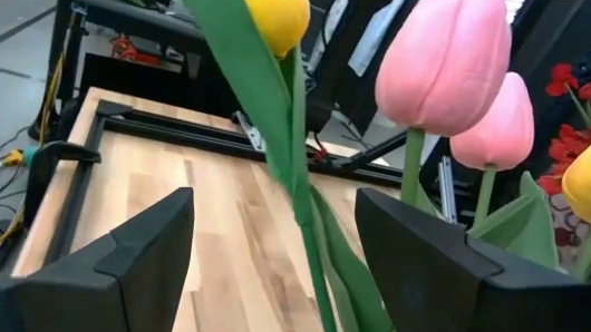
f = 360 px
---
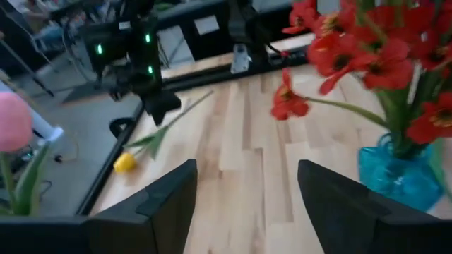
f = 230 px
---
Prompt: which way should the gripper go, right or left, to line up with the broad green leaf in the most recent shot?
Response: Left

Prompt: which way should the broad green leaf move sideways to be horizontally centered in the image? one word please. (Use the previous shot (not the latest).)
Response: Left

